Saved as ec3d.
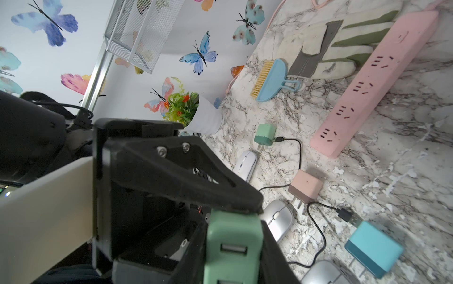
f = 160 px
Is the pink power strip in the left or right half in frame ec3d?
right

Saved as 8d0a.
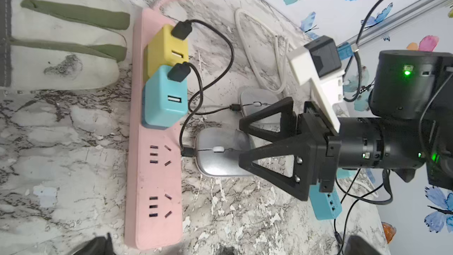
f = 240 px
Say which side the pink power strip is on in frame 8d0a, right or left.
left

